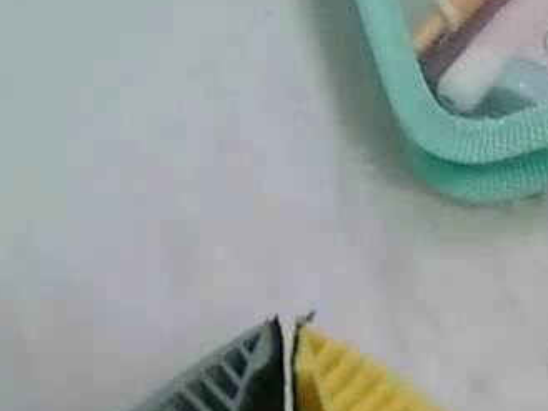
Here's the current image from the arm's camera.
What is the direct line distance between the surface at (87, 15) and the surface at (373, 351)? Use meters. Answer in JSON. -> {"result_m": 0.153}
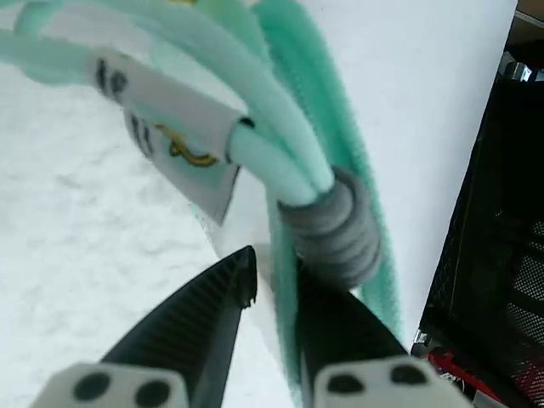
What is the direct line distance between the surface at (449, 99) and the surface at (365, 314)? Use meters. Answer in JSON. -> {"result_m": 0.433}
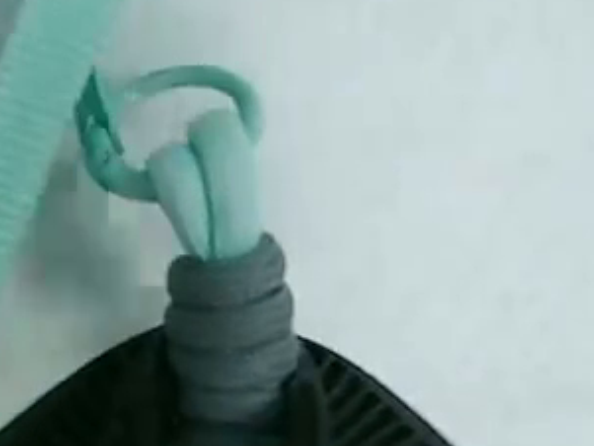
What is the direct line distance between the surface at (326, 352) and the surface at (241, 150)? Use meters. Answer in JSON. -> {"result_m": 0.033}
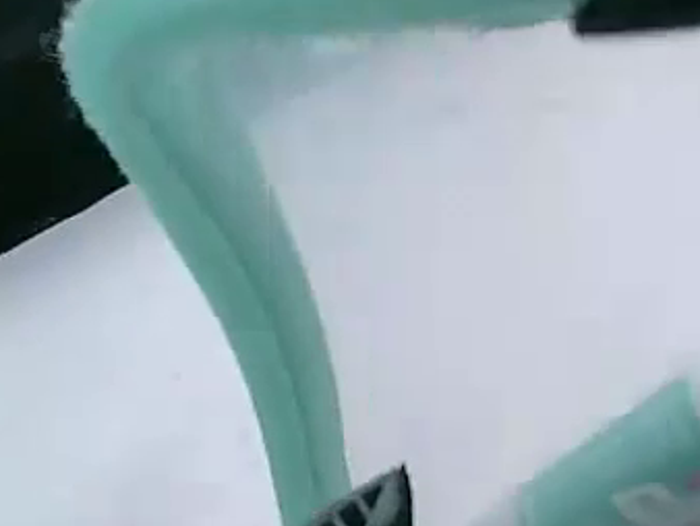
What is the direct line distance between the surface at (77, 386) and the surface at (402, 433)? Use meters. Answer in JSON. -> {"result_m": 0.158}
